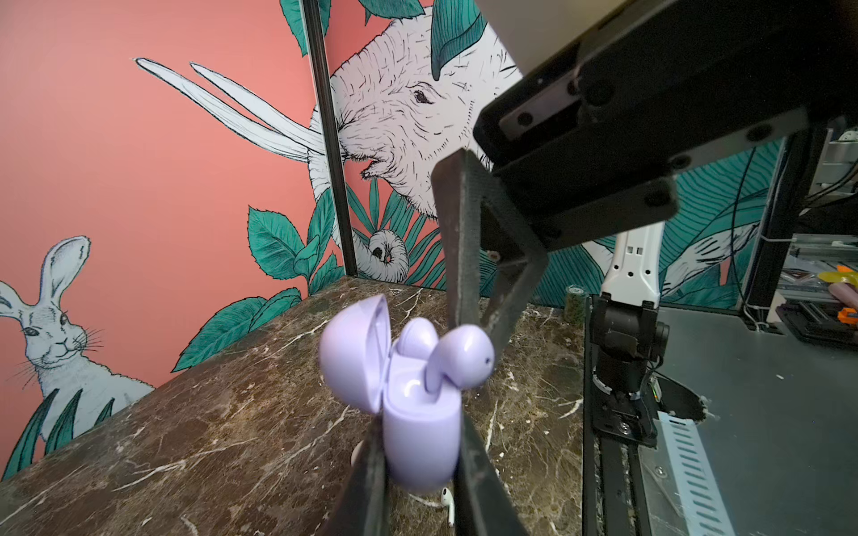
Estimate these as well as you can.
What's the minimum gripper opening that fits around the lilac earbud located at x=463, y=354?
1.8 cm
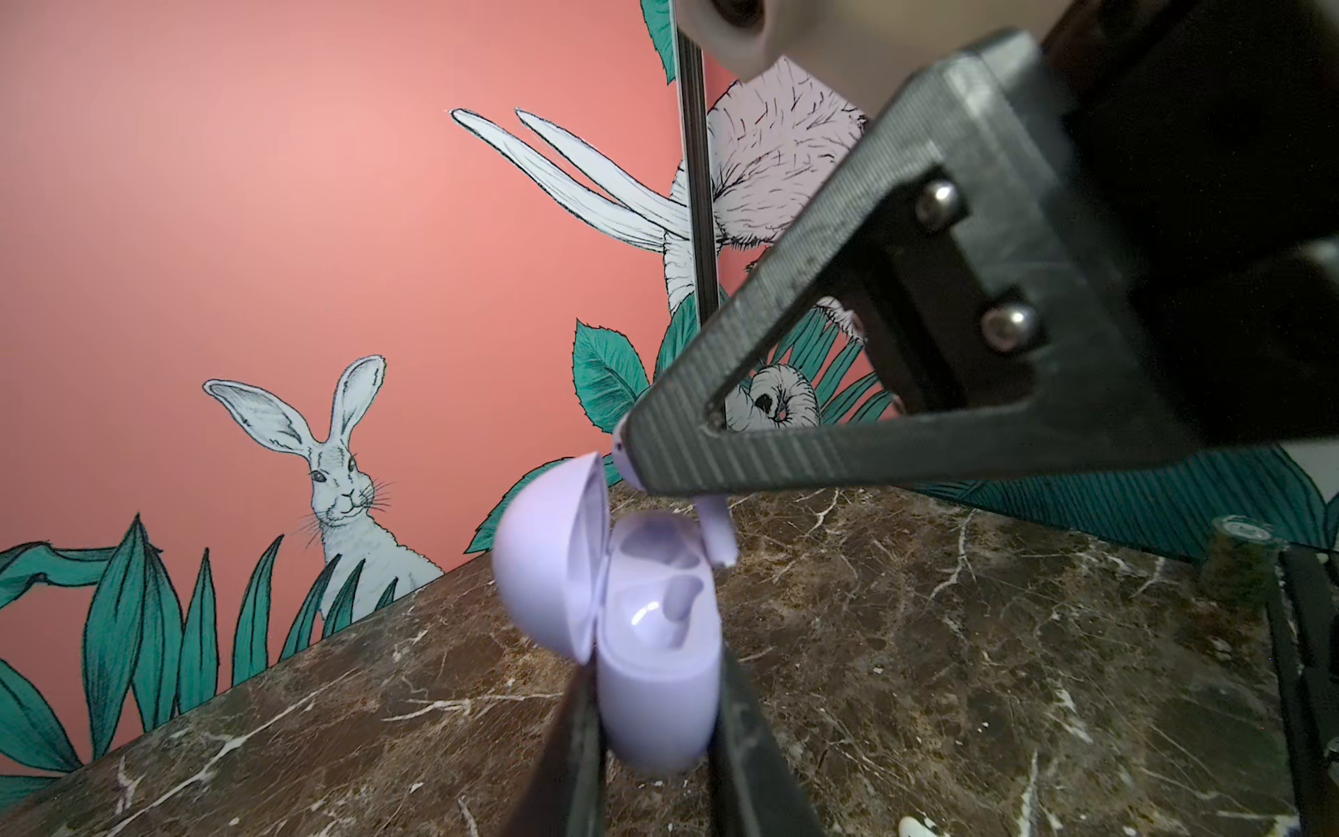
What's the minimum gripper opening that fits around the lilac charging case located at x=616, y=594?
2.9 cm
